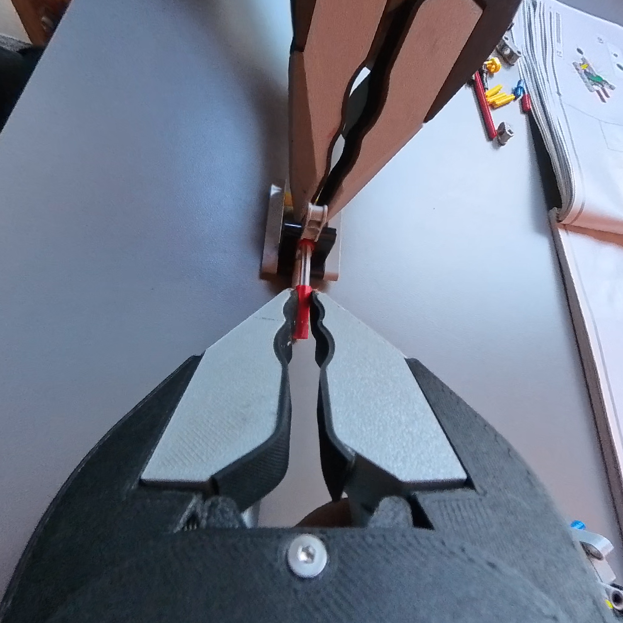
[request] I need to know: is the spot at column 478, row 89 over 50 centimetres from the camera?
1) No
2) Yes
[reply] 1) No
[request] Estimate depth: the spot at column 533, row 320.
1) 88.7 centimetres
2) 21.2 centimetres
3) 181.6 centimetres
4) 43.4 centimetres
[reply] 2) 21.2 centimetres
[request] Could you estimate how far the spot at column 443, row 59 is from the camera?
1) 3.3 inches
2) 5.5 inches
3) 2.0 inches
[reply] 2) 5.5 inches
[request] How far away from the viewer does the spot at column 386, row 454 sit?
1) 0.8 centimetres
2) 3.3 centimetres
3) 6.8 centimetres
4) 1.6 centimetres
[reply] 3) 6.8 centimetres
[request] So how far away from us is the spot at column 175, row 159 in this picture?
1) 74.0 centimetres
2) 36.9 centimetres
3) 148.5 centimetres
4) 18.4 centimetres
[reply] 4) 18.4 centimetres
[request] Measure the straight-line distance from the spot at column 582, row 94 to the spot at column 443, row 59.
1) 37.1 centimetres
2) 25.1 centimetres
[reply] 2) 25.1 centimetres
